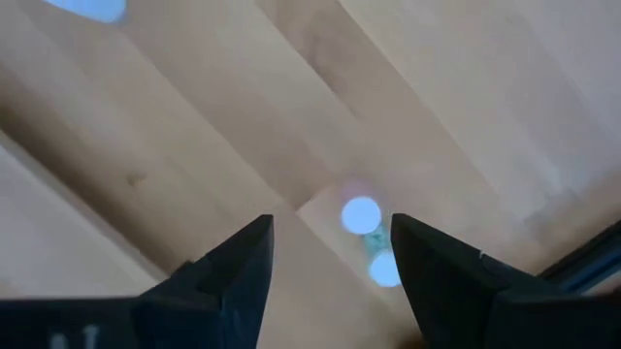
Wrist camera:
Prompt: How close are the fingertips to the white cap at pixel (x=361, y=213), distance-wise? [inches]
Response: It's 4.1 inches.

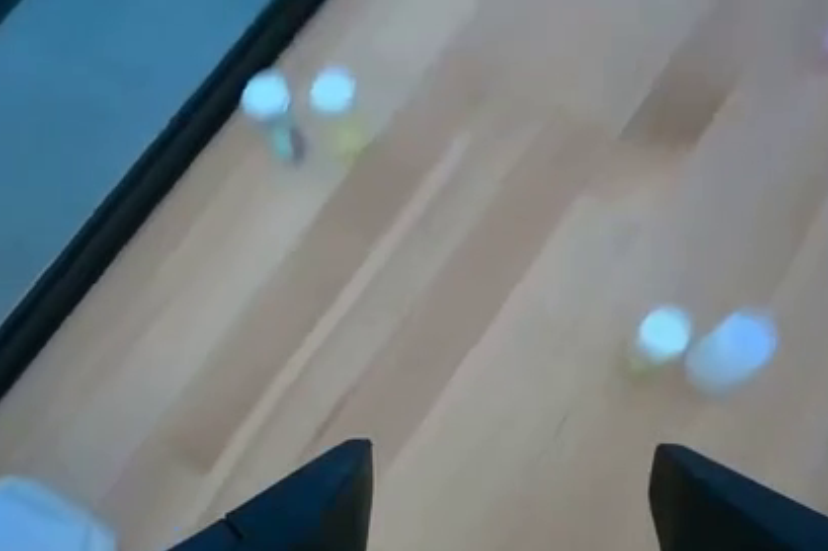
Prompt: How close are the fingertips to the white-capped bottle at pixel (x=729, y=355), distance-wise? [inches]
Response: It's 11.3 inches.

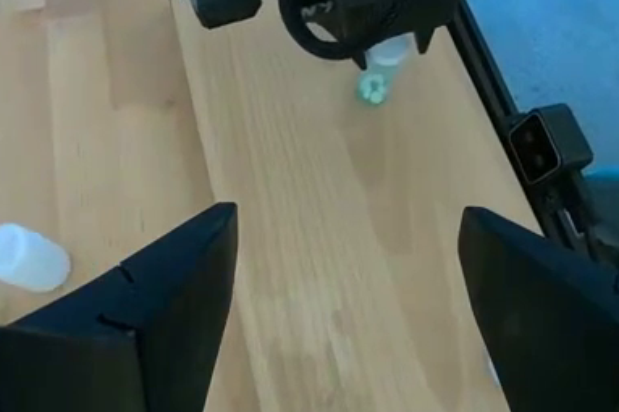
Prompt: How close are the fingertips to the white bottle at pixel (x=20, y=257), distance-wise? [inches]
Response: It's 10.5 inches.

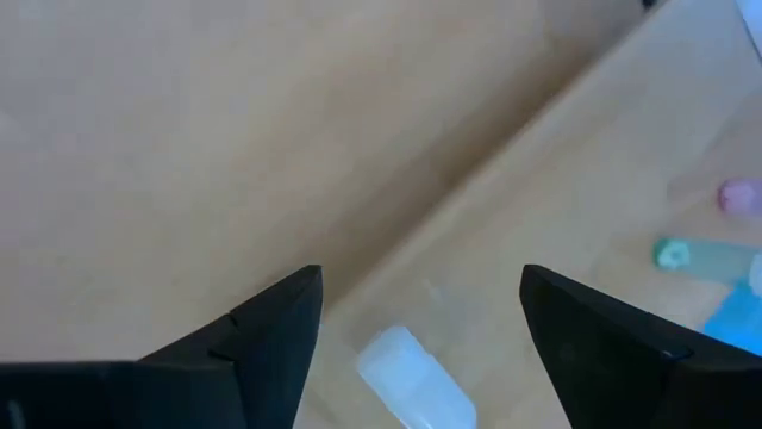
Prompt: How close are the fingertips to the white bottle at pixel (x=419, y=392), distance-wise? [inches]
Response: It's 4.0 inches.

